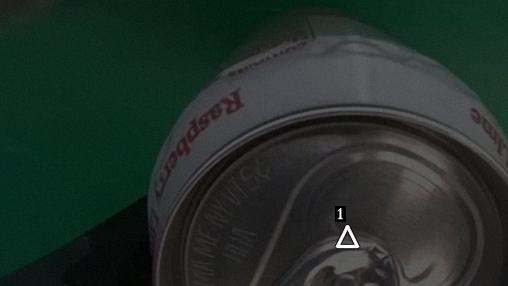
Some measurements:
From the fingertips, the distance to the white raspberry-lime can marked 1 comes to 3.9 centimeters.
